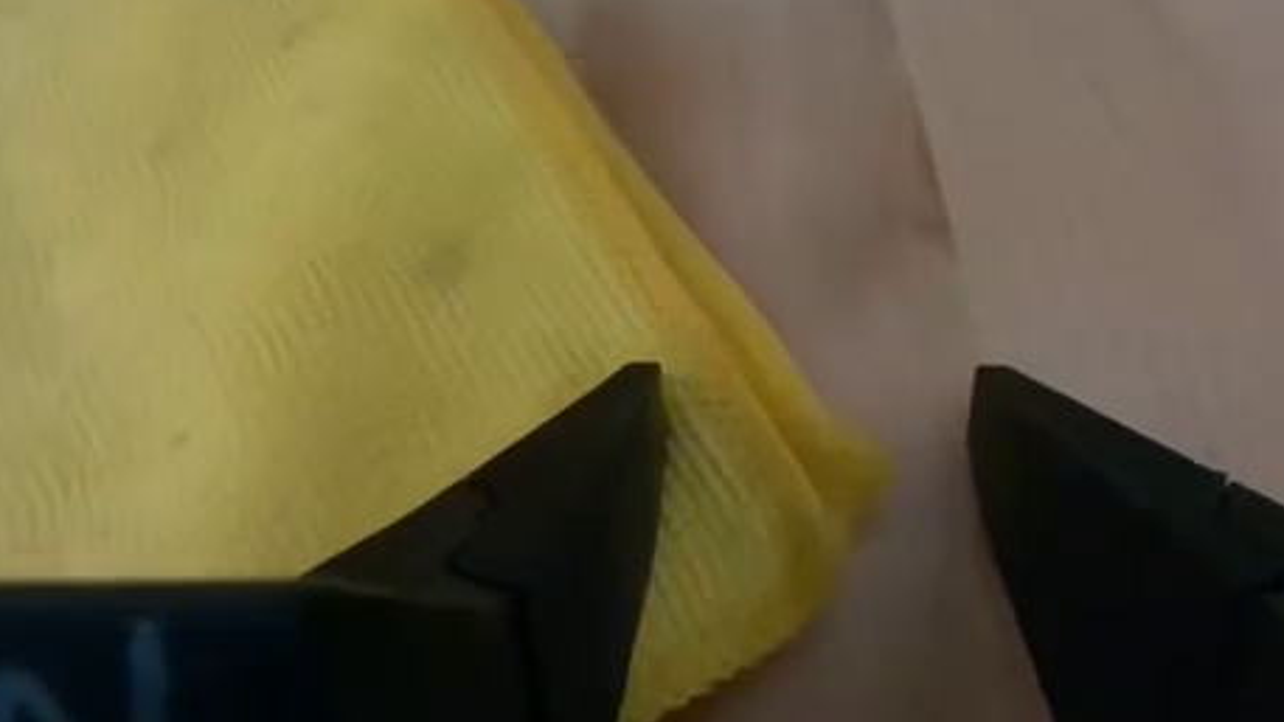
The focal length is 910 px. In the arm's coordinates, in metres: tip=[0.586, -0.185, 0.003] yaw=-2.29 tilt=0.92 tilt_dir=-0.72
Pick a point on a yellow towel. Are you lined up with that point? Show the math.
Yellow towel: pixel (214, 226)
Going straight down, the gripper lands at: (836, 418)
Error right in the image ≈ -0.081 m
Error up in the image ≈ 0.025 m
Image right, in the arm's axes = (cos(yaw), sin(yaw)) = (cos(-2.29), sin(-2.29)) = (-0.659, -0.752)
Image up, in the arm's axes = (-sin(yaw), cos(yaw)) = (0.752, -0.659)
Move = error right * image right + error up * image up = -0.081 * (-0.659, -0.752) + 0.025 * (0.752, -0.659) = (0.072, 0.044) m
Target = tip + move = (0.586, -0.185) + (0.072, 0.044) = (0.658, -0.141) m
Length of the move = sqrt(0.072^2 + 0.044^2) = 0.084 m
Lined up (within 0.02 m)? 0.084 >= 0.02, so no
